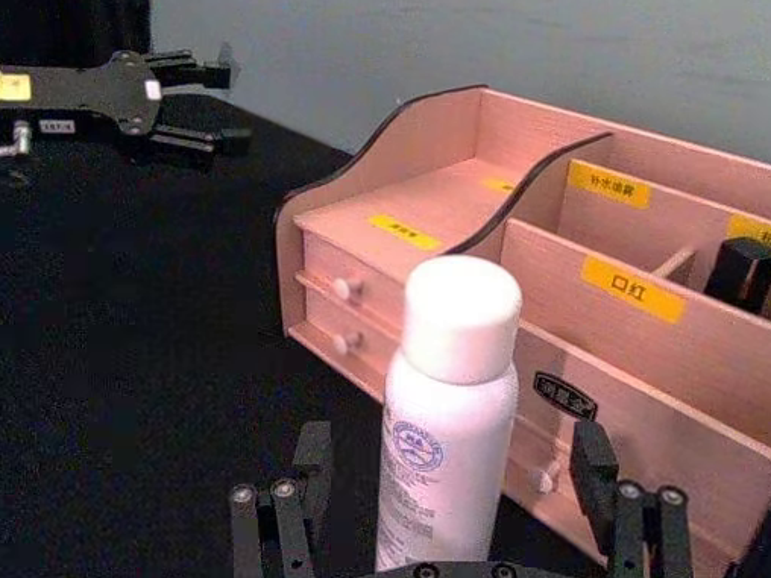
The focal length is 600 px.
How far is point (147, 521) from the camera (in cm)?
26.5
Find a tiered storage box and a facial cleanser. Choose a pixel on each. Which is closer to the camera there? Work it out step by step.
Tiered storage box: at (443, 214), depth ~ 37.1 cm
Facial cleanser: at (443, 419), depth ~ 18.0 cm
Depths: 18.0 < 37.1
Closer to the camera: facial cleanser
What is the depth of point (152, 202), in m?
0.55
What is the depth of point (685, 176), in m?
0.36
